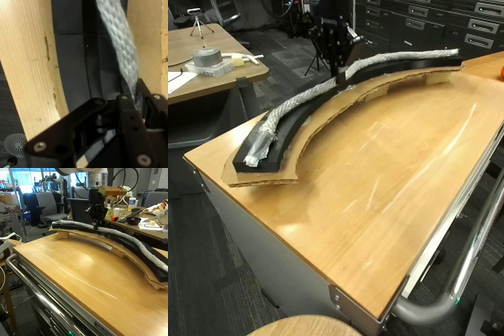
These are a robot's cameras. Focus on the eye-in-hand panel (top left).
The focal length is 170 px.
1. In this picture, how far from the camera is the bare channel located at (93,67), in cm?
around 16.2 cm
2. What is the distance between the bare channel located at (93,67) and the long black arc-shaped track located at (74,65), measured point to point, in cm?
around 1.8 cm
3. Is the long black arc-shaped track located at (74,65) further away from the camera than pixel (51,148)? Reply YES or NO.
YES
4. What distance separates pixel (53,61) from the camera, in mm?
around 182 mm
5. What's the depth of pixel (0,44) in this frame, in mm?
around 234 mm
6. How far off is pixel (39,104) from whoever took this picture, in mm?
around 263 mm
